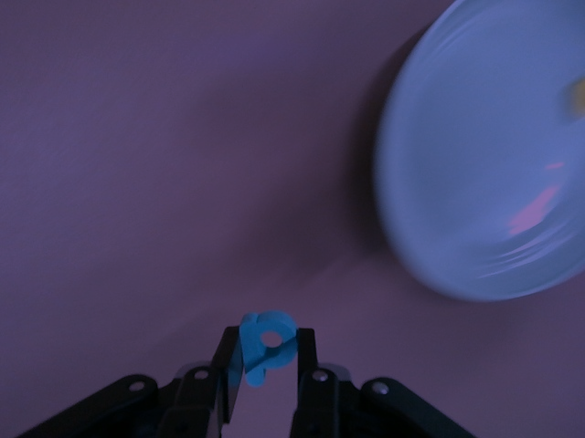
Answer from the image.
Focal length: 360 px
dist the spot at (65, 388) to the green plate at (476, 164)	30.0 cm.
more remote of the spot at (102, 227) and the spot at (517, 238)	The spot at (517, 238).
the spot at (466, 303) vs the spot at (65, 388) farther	The spot at (466, 303).
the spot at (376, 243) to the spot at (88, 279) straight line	17.8 cm.
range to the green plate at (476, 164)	22.7 cm.
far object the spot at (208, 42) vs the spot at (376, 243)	The spot at (376, 243).
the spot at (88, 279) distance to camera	20.6 cm.
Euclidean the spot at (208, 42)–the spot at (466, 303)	24.7 cm.
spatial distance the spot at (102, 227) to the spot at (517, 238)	27.1 cm.
